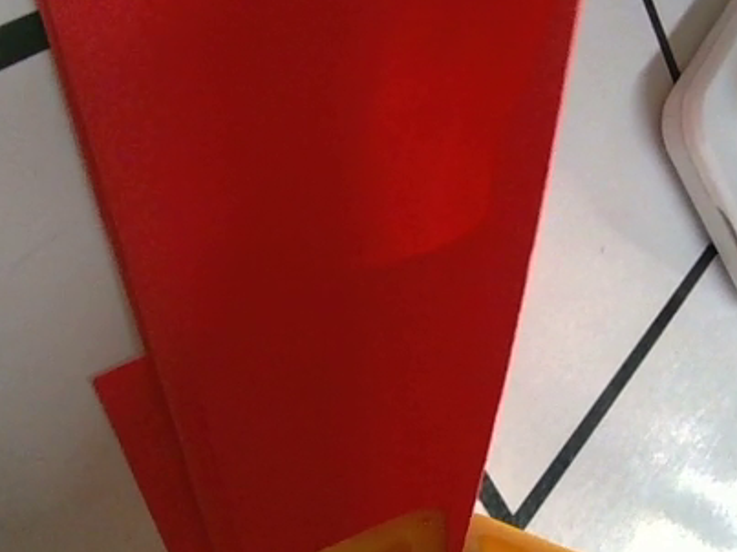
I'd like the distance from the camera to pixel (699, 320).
0.162 meters or so.
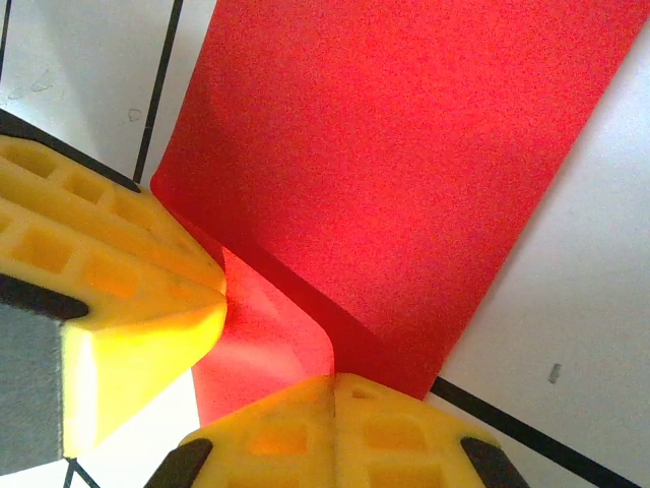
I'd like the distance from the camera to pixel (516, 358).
0.076 meters or so.
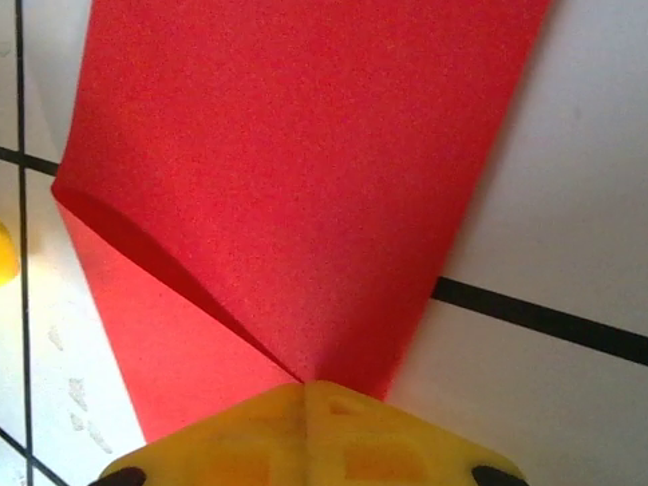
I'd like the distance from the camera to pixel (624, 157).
0.069 meters or so.
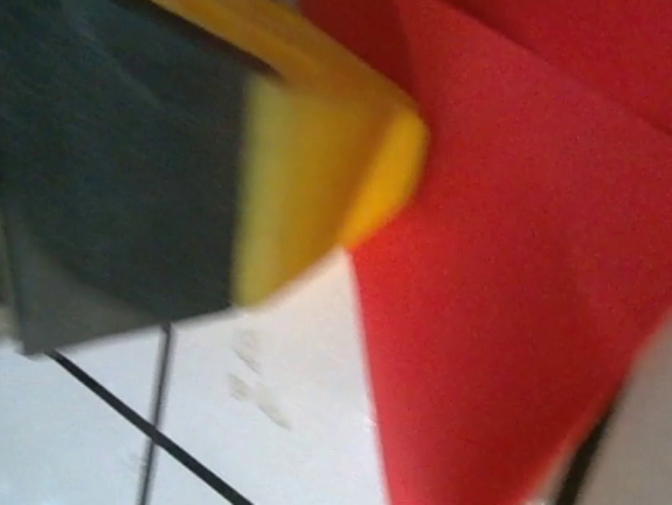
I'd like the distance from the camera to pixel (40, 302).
0.091 meters or so.
